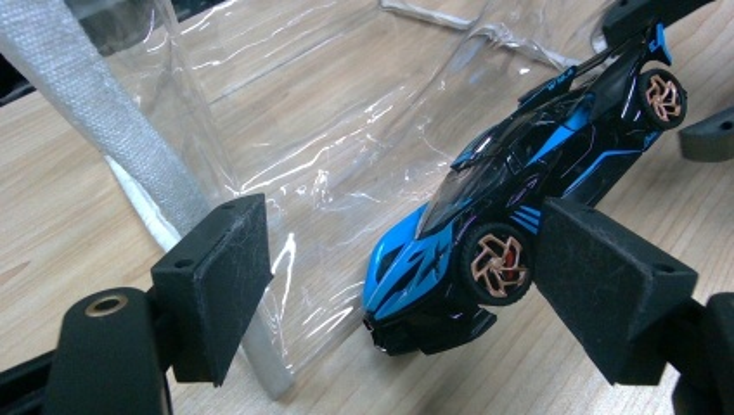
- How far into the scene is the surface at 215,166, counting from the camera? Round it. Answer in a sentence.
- The depth is 0.22m.
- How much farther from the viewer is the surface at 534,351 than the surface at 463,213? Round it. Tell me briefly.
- 0.04m farther.
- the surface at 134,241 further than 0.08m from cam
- Yes
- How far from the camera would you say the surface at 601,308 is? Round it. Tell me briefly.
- Somewhere near 0.07m.
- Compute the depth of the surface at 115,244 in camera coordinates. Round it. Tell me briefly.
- Around 0.20m.
